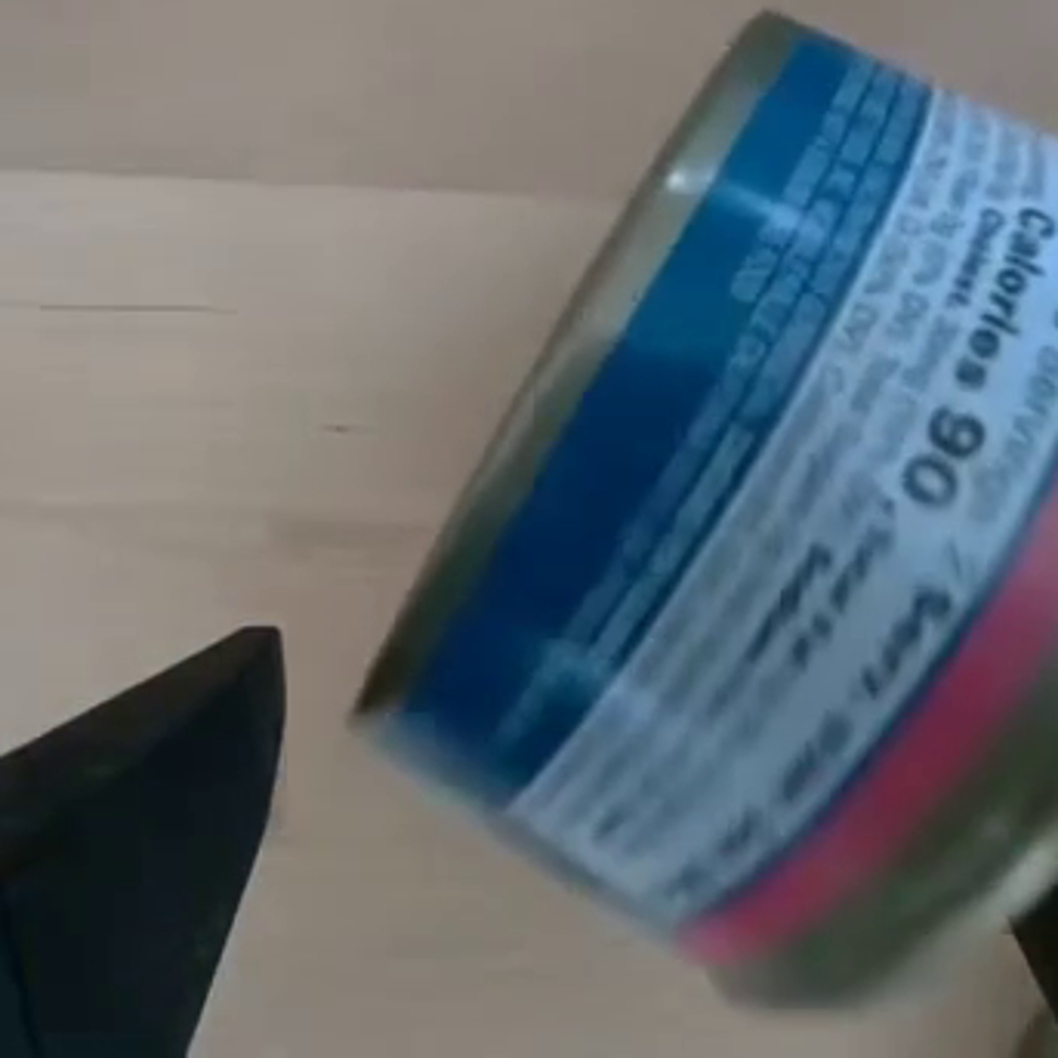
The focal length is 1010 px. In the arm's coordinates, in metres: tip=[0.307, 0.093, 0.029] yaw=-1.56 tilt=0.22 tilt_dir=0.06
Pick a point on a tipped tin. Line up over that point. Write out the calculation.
Tipped tin: pixel (843, 535)
Where the gripper would land: (627, 672)
Gap right in the image ≈ 0.009 m
Gap up in the image ≈ 0.022 m
Image right, in the arm's axes = (cos(yaw), sin(yaw)) = (cos(-1.56), sin(-1.56)) = (0.011, -1.000)
Image up, in the arm's axes = (-sin(yaw), cos(yaw)) = (1.000, 0.011)
Move = gap right × image right + gap up × image up = 0.009 × (0.011, -1.000) + 0.022 × (1.000, 0.011) = (0.022, -0.009) m
New position = tip + move = (0.307, 0.093) + (0.022, -0.009) = (0.329, 0.084) m
Distance to move = √(0.022² + (-0.009)²) = 0.024 m
Lined up before moving (within 0.02 m)? 0.024 ≥ 0.02, so no
